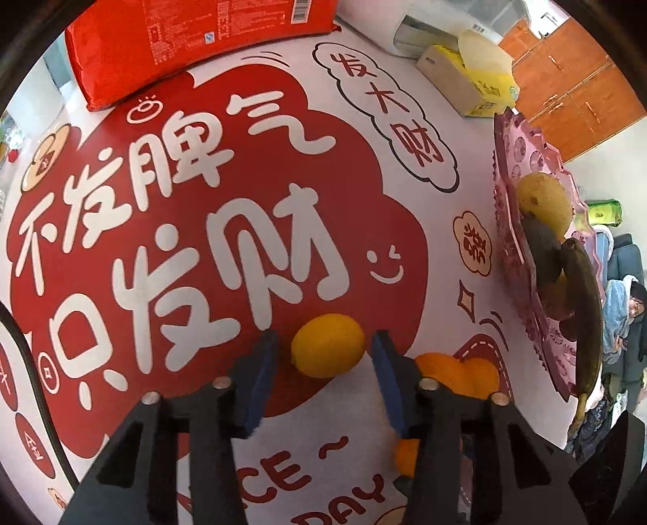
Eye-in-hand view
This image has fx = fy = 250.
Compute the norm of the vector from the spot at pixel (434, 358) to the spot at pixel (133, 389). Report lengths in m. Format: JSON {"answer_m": 0.17}
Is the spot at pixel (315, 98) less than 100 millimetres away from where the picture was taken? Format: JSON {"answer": false}
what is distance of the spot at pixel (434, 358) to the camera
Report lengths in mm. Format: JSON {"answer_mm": 117}
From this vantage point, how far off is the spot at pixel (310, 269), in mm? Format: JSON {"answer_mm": 140}
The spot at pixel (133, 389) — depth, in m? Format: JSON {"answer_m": 0.10}
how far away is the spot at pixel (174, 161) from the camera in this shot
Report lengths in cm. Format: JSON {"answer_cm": 13}
